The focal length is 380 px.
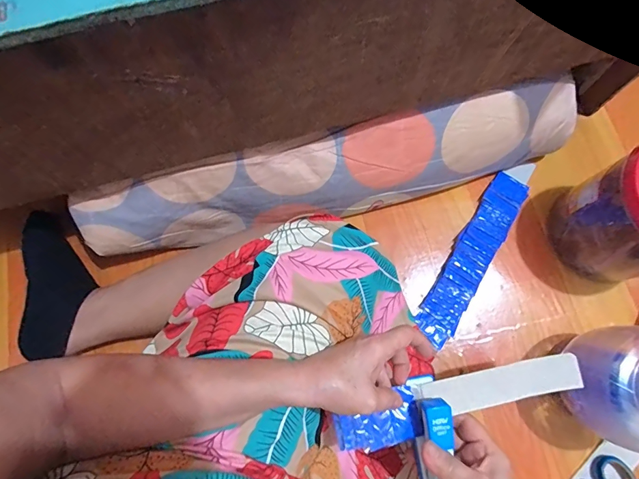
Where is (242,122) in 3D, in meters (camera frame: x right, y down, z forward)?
(-0.075, -0.114, 0.369)

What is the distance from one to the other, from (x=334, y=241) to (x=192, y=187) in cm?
18.0

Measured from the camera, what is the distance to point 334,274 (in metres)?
0.41

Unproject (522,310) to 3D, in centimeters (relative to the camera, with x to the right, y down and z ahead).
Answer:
(27.3, 9.6, 51.1)

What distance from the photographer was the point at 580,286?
0.52 metres

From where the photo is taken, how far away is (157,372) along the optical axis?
1.018 ft

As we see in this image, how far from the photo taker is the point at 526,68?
0.41 metres

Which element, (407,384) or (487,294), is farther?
(487,294)

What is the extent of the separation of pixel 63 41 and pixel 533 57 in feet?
1.36

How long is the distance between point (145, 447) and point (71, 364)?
9.3cm

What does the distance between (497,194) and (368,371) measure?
345 millimetres

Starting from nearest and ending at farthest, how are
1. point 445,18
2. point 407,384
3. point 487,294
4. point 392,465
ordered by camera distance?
1. point 445,18
2. point 407,384
3. point 392,465
4. point 487,294

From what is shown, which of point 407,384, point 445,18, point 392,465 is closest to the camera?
point 445,18

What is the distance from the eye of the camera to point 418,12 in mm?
289

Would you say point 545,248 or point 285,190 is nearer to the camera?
point 285,190

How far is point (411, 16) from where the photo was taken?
291 mm

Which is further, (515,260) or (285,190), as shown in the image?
(515,260)

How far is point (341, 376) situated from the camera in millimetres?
332

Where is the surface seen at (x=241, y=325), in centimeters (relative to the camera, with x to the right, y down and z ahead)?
(-7.8, 8.6, 38.0)

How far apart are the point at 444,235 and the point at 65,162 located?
46.0cm

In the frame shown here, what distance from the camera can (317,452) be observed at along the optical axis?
1.337ft

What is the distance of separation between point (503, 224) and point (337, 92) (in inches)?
12.58

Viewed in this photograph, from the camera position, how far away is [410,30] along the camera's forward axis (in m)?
0.30
